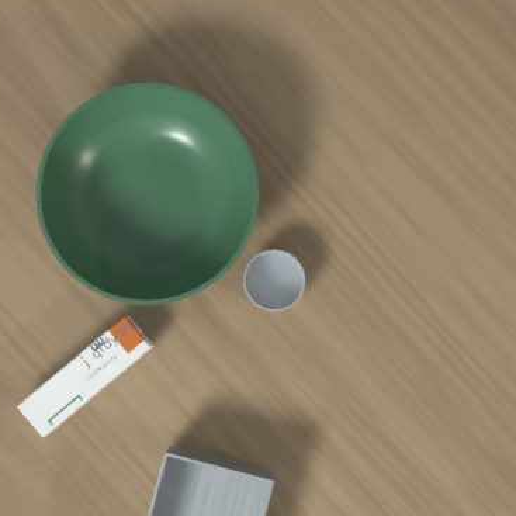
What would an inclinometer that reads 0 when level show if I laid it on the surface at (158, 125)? 38°
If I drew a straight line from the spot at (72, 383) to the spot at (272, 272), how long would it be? 142 mm
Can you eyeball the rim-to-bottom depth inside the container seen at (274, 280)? 13 mm
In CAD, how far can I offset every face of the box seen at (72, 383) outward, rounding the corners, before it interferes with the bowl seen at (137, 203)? 16 mm
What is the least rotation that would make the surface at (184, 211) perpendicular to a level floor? 90°
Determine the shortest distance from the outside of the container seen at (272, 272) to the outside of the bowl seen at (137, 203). 15 mm
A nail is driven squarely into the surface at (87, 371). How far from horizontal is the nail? 90°
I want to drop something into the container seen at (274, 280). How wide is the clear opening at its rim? 36 mm
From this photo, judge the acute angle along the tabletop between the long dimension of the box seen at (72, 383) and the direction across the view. 40°
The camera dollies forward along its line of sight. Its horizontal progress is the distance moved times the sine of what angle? 3°
